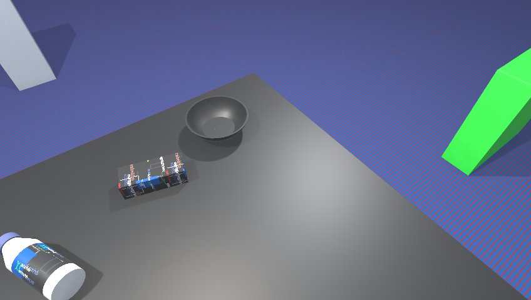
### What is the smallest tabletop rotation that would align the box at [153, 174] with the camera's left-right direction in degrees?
20°.

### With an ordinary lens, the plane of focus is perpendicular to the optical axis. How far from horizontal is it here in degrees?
42°.

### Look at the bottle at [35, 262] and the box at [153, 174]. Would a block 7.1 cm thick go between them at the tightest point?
Yep.

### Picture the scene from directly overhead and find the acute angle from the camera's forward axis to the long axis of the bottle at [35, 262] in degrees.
62°.

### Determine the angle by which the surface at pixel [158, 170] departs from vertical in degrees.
90°.

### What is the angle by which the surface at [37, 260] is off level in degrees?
8°.

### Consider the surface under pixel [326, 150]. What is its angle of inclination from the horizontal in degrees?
0°.

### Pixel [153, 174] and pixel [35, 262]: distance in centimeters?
18.7 cm.

